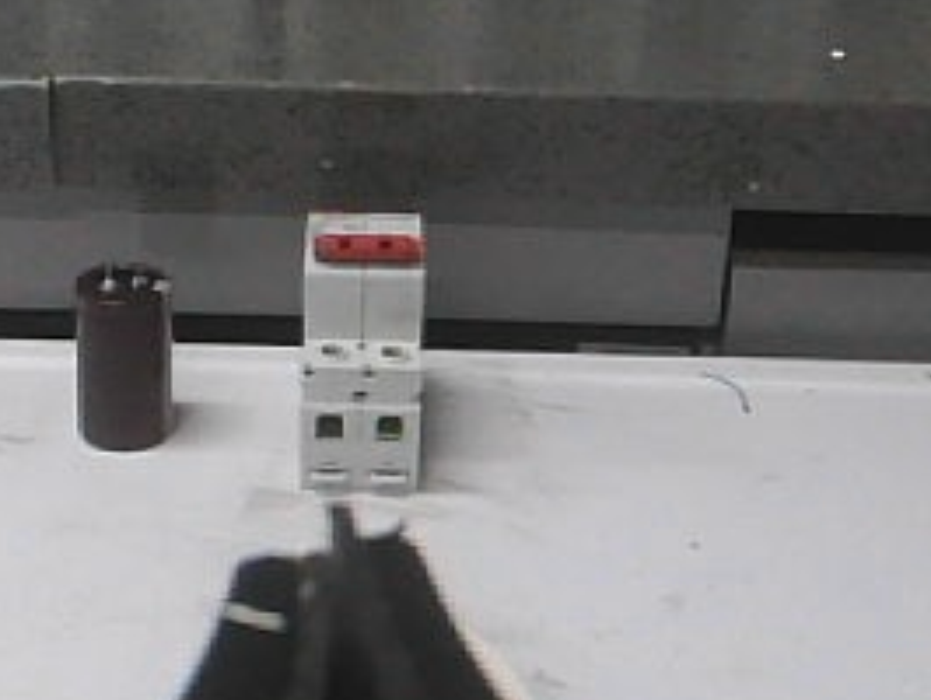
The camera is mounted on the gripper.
breadth of the breaker (centimetres) = 3.4
the breaker tip-to-tip length (centimetres) = 8.0
depth reading for the breaker (centimetres) = 50.4
